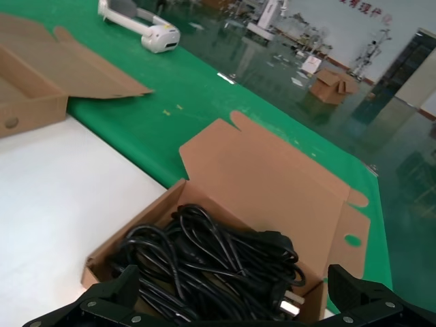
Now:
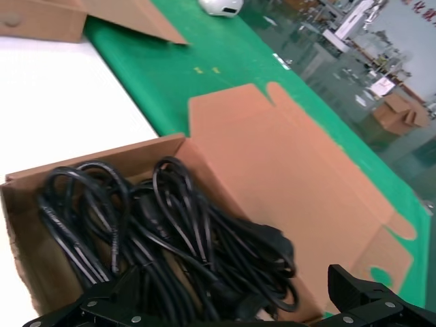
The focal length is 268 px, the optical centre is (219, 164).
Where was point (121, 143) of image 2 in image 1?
[135, 199]
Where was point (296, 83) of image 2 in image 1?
[245, 95]
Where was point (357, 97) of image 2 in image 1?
[293, 79]
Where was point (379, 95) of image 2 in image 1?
[311, 73]
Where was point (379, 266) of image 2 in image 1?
[349, 233]
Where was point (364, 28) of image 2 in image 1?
[282, 15]
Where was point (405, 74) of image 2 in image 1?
[327, 48]
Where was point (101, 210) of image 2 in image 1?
[155, 259]
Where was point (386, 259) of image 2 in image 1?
[353, 227]
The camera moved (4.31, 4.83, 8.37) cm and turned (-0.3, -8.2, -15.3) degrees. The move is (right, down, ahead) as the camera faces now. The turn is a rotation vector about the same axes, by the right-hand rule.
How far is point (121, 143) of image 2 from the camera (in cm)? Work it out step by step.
Same point in image 1: (135, 199)
Lens distortion: small
Corrected for the turn = (135, 199) rotated by (0.3, 8.2, 15.3) degrees = (169, 179)
Shift in x = 169 − 121 = 48 px
Pixels from centre = 169 − 219 = -50 px
Depth = (focal length × move right − pixels from centre × move ahead) / shift = (268 × 4.31 − (-50) × 8.37) / 48 = (1155.08 − (-418.5)) / 48 = 1573.58 / 48 = 32.8 cm
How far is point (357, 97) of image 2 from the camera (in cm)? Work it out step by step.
Same point in image 1: (293, 79)
Lens distortion: small
Corrected for the turn = (293, 79) rotated by (0.3, 8.2, 15.3) degrees = (358, 102)
Shift in y = 102 − 97 = 5 px, too small to triangulate
Estimated depth ≈ 386.6 cm
